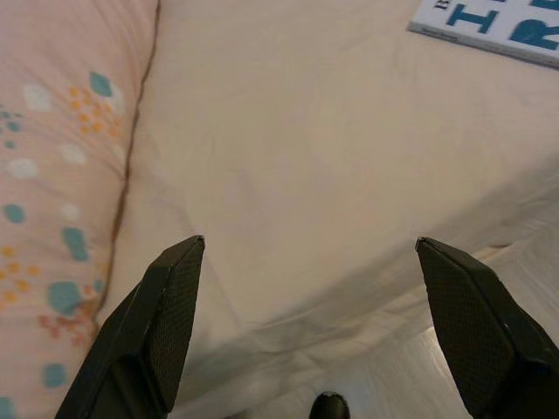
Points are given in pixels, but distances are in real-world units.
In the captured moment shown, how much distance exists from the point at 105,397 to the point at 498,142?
0.35 meters

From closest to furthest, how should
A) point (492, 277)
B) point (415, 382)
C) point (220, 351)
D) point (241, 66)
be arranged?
point (492, 277), point (220, 351), point (241, 66), point (415, 382)

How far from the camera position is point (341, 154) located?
340mm

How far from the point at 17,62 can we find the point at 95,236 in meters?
0.17

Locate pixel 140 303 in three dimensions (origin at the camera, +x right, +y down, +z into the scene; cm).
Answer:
(-3.0, 2.1, 7.6)

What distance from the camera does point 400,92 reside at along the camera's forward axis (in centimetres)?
35.4

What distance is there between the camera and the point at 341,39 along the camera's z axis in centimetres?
40.2

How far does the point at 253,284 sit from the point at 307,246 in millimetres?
57

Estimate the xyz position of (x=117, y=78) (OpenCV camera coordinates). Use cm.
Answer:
(-18.2, -14.1, 39.4)

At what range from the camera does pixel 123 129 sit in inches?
15.40

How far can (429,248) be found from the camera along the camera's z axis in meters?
0.11

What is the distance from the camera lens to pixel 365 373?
659 mm

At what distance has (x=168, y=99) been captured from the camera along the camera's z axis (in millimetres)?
428

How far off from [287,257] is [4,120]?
25.3 cm

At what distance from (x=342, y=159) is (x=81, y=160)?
9.32 inches

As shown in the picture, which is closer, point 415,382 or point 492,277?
point 492,277

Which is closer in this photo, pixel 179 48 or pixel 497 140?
pixel 497 140

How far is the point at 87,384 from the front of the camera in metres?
0.06

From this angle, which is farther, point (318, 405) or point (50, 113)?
point (318, 405)

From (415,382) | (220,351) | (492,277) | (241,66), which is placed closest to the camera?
(492,277)

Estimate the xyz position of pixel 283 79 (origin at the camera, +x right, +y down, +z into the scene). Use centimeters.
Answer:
(0.5, -14.1, 39.7)

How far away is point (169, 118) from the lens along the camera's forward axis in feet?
1.36

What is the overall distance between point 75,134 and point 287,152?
0.651 feet
